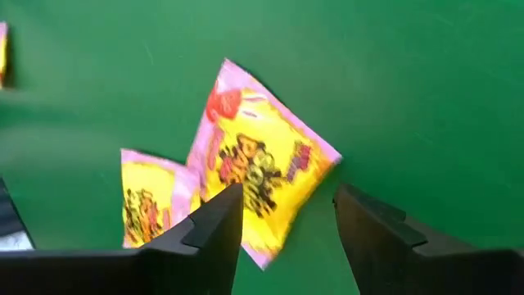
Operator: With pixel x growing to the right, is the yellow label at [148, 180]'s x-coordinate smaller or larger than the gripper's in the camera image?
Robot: smaller
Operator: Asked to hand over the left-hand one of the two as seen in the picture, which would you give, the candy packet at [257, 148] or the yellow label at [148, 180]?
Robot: the yellow label
